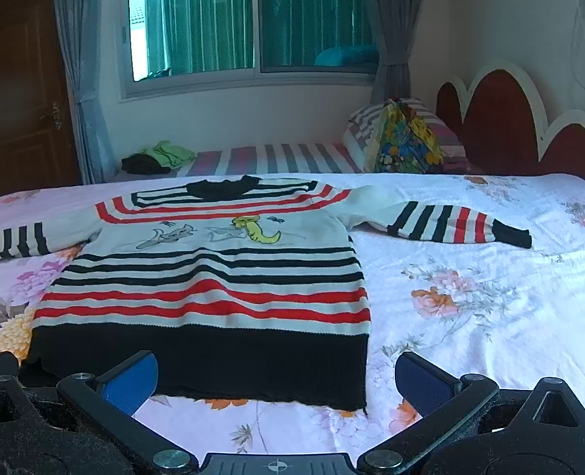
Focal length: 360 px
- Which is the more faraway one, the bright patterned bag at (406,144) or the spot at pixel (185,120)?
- The spot at pixel (185,120).
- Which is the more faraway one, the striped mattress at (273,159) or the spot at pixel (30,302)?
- The striped mattress at (273,159).
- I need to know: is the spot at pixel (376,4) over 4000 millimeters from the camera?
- No.
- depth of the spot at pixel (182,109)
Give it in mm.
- Around 2004 millimeters.
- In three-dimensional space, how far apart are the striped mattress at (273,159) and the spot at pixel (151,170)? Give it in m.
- Around 0.64 meters.
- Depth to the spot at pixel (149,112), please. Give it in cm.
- Around 198 centimeters.
